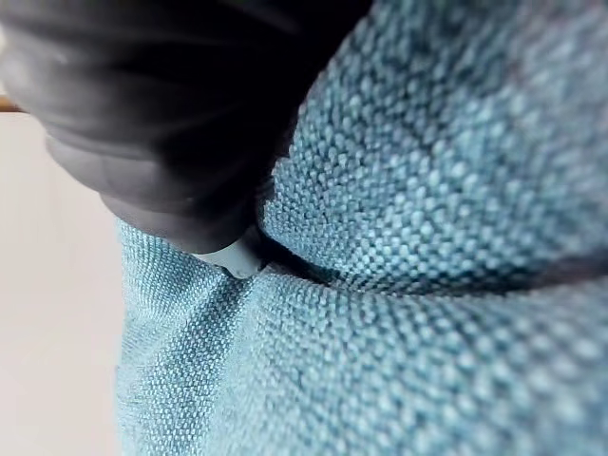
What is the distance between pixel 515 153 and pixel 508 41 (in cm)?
1.5

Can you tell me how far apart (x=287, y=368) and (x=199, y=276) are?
48 millimetres

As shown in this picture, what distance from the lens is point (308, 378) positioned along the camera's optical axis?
0.197 ft

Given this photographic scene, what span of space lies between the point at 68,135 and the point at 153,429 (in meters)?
0.091

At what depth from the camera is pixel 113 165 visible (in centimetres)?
5.3

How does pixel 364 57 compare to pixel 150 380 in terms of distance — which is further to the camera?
pixel 150 380

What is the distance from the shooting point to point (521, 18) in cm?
3.5

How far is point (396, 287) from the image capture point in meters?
0.059

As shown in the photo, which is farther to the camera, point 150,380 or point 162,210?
point 150,380

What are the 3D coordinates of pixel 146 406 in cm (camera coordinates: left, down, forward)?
(5.0, 5.6, 9.6)

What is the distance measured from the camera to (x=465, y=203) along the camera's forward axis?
45 millimetres

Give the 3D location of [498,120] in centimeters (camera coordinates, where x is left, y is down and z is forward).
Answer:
(-2.8, -1.7, 4.0)

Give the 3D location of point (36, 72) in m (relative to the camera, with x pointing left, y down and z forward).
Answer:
(0.037, -0.024, 0.040)

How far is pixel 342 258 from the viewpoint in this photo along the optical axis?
2.60 inches

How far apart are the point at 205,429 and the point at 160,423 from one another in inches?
0.65

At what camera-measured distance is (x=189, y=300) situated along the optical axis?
99mm

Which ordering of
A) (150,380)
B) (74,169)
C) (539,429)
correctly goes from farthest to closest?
(150,380), (74,169), (539,429)

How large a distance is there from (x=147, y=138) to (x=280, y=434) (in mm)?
63

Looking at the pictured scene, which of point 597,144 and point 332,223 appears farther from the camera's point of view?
point 332,223

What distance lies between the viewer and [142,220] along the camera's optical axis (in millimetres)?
68

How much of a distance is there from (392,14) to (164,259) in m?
0.090

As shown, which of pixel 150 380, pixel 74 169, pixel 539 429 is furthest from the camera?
pixel 150 380

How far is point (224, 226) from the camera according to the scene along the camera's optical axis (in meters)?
0.072
